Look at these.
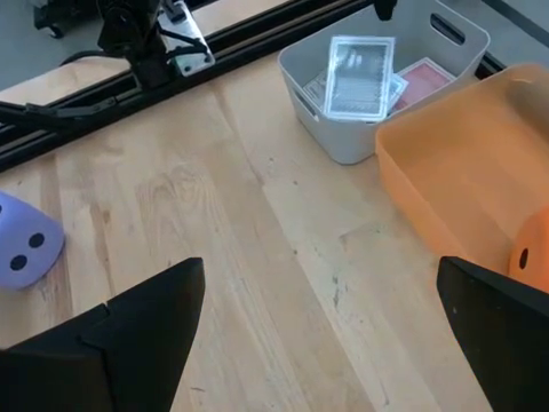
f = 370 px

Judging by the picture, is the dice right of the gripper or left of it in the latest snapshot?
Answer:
Left.
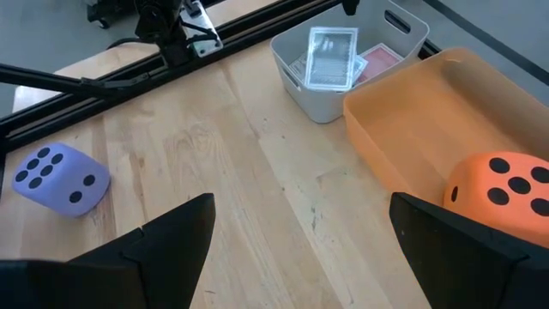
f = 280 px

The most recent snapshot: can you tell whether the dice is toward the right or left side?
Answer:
Left.
